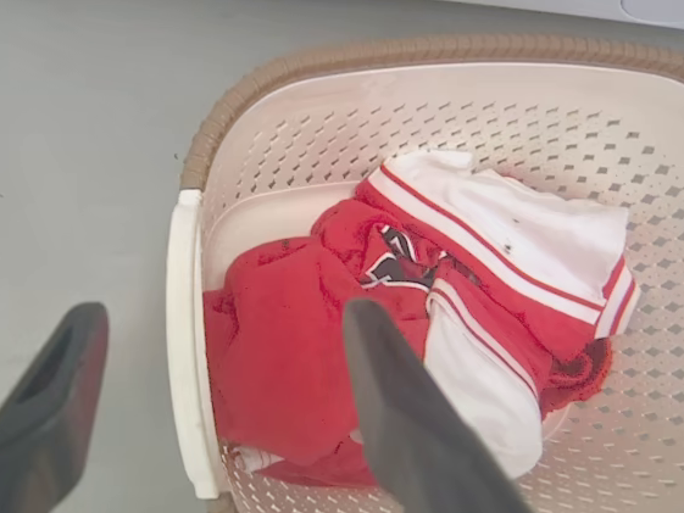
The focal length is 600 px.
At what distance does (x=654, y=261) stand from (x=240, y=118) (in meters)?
0.273

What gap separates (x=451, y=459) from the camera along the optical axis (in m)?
0.069

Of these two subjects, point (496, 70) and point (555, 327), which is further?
point (555, 327)

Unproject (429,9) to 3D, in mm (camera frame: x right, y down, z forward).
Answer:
(62, -179, 455)

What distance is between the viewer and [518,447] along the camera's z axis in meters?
0.351

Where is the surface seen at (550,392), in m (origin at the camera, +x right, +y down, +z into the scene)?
(0.133, 0.089, 0.412)

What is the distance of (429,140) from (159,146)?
0.571 feet

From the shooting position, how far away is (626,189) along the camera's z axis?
39.7cm

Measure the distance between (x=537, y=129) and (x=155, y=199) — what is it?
0.784 feet

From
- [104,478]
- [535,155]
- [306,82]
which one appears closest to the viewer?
[306,82]

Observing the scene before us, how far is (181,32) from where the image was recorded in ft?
1.331

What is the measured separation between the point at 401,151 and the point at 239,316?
0.514 ft

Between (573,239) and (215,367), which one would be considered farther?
(573,239)

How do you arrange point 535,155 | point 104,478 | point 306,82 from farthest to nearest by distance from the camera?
point 535,155 > point 104,478 > point 306,82

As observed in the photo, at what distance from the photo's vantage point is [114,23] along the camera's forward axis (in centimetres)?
39.4

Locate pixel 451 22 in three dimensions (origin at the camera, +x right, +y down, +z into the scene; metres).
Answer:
(0.078, -0.169, 0.459)

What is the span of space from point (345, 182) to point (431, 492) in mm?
353

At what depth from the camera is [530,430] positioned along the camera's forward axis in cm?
35.5

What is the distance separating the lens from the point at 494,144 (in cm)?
40.1

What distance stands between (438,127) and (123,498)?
0.294 m

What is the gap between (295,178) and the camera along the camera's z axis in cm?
39.3

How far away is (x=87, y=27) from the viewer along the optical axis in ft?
1.276
